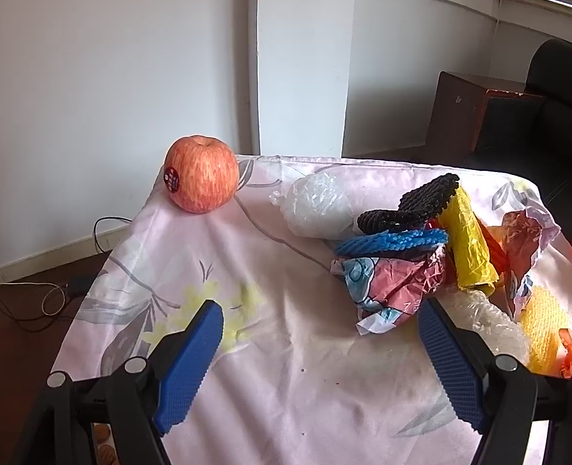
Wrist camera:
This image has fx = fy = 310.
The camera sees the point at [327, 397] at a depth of 0.175 metres.
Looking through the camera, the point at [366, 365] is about 0.191 metres away.
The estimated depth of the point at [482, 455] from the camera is 0.039 metres.
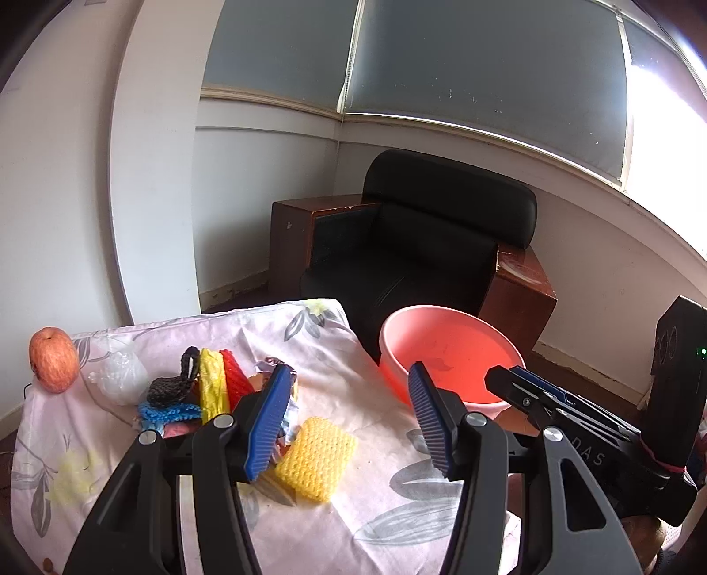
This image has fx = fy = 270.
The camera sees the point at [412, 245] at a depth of 1.107 metres.
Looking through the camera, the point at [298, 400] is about 0.289 metres away.
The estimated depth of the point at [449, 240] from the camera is 1.040 metres.
